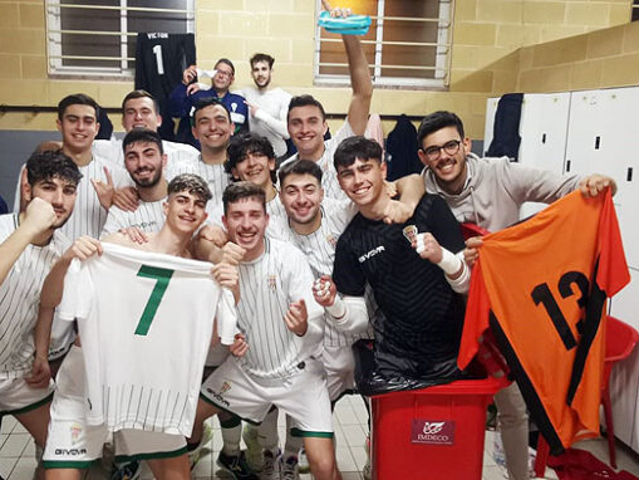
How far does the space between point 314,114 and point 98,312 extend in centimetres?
152

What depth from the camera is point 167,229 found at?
247 centimetres

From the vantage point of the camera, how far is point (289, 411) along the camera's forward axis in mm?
2595

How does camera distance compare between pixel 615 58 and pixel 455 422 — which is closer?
pixel 455 422

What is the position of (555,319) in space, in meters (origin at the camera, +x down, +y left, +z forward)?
(0.32, -0.93, 2.49)

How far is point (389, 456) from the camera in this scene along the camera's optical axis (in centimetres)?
238

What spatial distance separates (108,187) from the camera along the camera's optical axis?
2.87 m

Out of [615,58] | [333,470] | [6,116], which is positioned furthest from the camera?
[6,116]

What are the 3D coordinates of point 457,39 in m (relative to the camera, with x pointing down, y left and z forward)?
(-1.92, -1.32, 5.97)

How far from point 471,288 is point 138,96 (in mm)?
2217

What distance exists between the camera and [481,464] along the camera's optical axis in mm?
2409

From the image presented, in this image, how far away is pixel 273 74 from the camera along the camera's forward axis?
18.7 feet

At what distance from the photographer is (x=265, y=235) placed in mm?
2654

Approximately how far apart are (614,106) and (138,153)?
9.42ft

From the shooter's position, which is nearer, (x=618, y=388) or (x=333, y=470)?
(x=333, y=470)

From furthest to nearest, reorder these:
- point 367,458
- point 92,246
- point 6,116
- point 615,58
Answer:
1. point 6,116
2. point 615,58
3. point 367,458
4. point 92,246

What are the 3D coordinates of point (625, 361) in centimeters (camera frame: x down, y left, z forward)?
(69, -173, 359)

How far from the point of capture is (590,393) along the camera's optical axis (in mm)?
2538

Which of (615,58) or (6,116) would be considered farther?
(6,116)

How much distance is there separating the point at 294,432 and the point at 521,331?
3.40ft

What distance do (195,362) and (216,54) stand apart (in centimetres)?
400

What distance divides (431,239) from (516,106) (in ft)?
10.7

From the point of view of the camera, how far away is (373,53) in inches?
246
